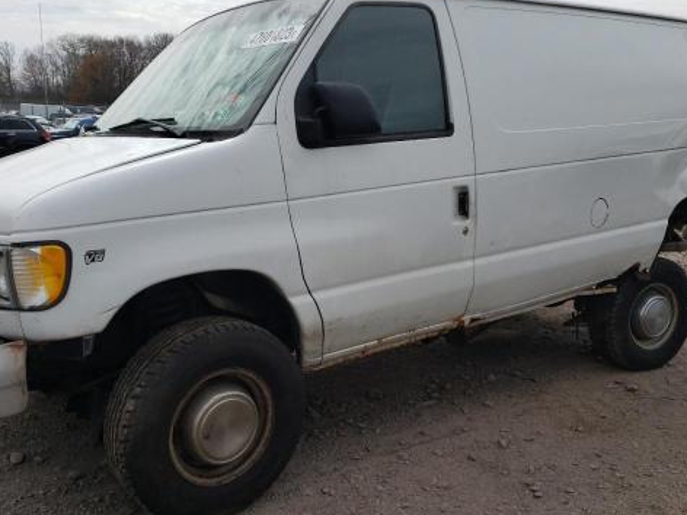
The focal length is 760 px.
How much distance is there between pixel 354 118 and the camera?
3106mm

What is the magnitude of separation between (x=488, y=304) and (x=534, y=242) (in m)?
0.42

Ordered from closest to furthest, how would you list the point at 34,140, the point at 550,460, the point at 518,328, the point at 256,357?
the point at 256,357
the point at 550,460
the point at 518,328
the point at 34,140

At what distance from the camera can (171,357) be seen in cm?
292

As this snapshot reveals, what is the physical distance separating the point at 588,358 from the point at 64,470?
343 cm

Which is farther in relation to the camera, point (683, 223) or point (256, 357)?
point (683, 223)

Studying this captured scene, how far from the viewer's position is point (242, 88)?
3260 mm

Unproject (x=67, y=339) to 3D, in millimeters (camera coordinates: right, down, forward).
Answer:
(-1006, 300, 2779)

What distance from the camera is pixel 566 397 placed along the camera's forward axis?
455 cm

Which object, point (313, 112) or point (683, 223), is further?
point (683, 223)

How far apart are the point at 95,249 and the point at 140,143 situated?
2.13 ft

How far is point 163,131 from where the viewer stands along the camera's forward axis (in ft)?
10.9

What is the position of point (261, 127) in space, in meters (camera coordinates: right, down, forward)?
(-0.33, -0.52, 3.07)

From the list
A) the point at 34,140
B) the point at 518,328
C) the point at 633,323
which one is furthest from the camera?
the point at 34,140

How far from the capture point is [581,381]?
15.8 ft

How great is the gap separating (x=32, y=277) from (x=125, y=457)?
76cm

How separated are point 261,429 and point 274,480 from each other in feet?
0.90

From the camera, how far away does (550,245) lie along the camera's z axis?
4.12m

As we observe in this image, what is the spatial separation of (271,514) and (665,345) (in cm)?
310

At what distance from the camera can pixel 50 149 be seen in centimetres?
355

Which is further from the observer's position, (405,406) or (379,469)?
(405,406)

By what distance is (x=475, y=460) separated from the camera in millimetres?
3739

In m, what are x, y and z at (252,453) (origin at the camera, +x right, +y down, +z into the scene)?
(-0.38, 0.82, 3.20)
